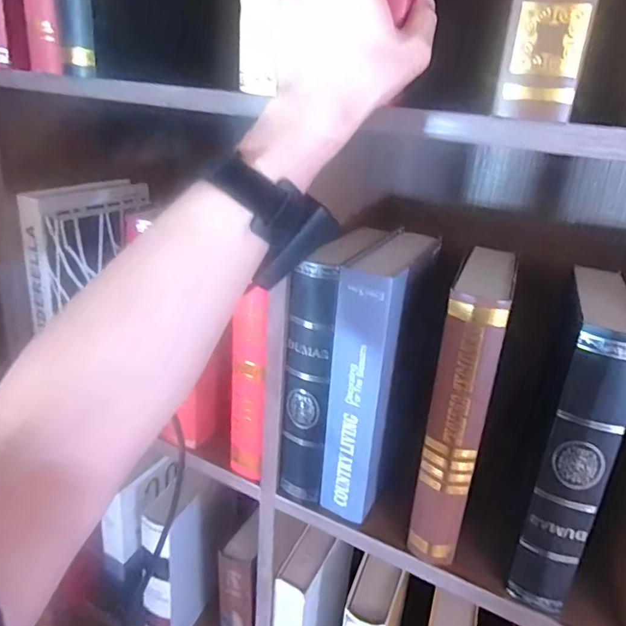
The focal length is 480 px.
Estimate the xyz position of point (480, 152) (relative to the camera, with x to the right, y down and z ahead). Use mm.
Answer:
(212, -203, 577)

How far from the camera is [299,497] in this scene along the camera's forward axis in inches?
21.01

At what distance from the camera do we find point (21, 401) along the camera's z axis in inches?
8.99

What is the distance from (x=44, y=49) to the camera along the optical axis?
45.5 centimetres

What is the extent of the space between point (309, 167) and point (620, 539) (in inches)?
17.43

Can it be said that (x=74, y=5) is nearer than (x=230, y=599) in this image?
Yes

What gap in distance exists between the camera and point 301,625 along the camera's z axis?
73.6cm

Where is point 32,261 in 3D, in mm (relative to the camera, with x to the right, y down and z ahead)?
(-357, -69, 622)

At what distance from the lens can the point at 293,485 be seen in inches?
21.04

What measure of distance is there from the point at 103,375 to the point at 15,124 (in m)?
0.465

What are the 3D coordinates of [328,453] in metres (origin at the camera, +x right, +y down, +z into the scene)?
(0.017, 0.139, 0.500)

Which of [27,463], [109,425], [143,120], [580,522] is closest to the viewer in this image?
[27,463]

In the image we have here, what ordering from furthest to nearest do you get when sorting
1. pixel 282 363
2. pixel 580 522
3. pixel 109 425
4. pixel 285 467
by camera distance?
pixel 285 467 > pixel 282 363 > pixel 580 522 > pixel 109 425

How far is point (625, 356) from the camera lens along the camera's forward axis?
33.3 cm

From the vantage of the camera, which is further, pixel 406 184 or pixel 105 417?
pixel 406 184

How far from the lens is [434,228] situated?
562 millimetres

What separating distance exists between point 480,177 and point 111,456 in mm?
521

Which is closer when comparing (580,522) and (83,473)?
(83,473)

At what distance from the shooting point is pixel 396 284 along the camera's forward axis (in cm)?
40.8

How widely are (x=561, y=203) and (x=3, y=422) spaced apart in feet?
1.892

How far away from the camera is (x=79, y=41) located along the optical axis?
43.1cm

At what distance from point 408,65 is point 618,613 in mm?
488

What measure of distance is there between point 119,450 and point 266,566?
40.3 centimetres
